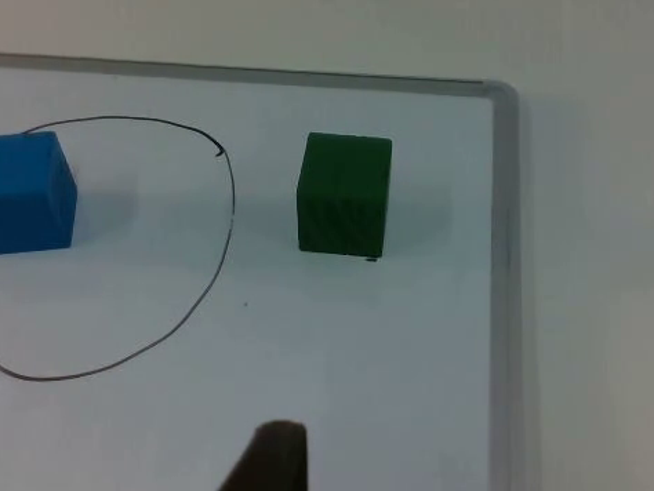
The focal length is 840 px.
Prompt: the depth at the point at (264, 333)?
A: 45.2cm
B: 64.2cm
C: 91.1cm
Response: A

Prompt: How far is the point at (638, 62) from me, looking through this camera?
A: 113.8cm
B: 60.3cm
C: 215.0cm
Response: B

Prompt: So how far away from us is the point at (509, 11) in this picture?
A: 64.9cm
B: 108.3cm
Response: A

Prompt: Please tell me the depth of the point at (15, 77) as seen from the camera.
A: 94.7cm
B: 60.7cm
Response: B

Prompt: Range to the point at (618, 61)?
A: 60.5cm
B: 29.1cm
Response: A

Prompt: Estimate how far from the lens the point at (316, 368) is.
A: 76.3cm
B: 43.6cm
Response: B

Prompt: What's the distance to the point at (345, 246) from the camera position?
A: 70.2cm
B: 47.8cm
Response: B

